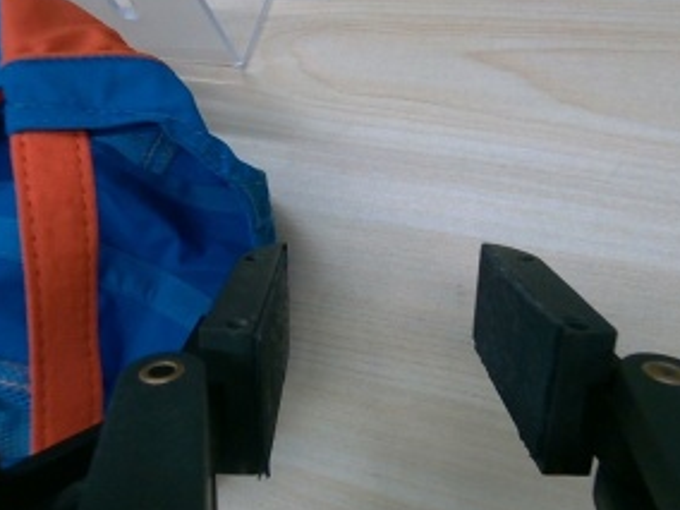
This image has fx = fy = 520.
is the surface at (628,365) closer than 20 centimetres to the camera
yes

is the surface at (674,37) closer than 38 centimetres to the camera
yes

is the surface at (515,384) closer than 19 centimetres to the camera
yes

